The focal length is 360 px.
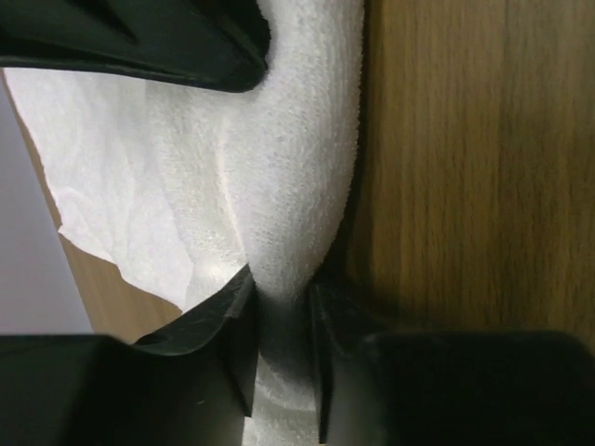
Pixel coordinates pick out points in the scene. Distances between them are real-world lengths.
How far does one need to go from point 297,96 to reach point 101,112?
19.2 cm

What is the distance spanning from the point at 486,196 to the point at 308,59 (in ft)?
0.199

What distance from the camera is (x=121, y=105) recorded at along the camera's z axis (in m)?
0.215

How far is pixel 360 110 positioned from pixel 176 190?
0.303 feet

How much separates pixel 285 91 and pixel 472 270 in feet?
0.245

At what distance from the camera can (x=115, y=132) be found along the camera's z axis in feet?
0.765

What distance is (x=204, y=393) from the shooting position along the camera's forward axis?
2.56 inches

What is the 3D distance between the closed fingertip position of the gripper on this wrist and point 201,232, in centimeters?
4.3

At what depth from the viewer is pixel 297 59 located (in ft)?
0.329

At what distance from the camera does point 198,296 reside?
0.612ft

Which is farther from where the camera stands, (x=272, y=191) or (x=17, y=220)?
(x=17, y=220)

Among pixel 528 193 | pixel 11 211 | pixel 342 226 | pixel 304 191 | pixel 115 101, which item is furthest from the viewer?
pixel 11 211

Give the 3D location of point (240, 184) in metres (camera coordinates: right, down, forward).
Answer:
(-0.020, -0.015, 0.124)

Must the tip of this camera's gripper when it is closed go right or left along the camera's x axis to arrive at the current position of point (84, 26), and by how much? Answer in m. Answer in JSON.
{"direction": "left", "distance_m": 0.053}

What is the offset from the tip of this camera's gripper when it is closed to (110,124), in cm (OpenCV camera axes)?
(-11.8, -8.4, 8.7)

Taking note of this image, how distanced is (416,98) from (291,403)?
117 mm

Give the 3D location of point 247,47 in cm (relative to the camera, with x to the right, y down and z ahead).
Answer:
(-1.4, -4.9, 9.9)

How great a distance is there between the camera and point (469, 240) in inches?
4.04

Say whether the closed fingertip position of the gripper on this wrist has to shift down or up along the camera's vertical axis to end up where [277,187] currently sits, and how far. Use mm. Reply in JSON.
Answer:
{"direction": "up", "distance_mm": 29}

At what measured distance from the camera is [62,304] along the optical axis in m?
0.551

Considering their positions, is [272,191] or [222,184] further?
[222,184]

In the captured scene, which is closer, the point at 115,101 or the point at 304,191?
the point at 304,191

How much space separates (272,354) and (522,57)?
0.117m

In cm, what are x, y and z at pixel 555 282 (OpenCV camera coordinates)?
(6.4, 1.4, 9.1)

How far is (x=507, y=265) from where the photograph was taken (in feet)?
0.320

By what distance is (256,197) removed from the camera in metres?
0.119

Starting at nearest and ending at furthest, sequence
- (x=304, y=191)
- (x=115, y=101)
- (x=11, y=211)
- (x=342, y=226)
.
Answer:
(x=304, y=191)
(x=342, y=226)
(x=115, y=101)
(x=11, y=211)
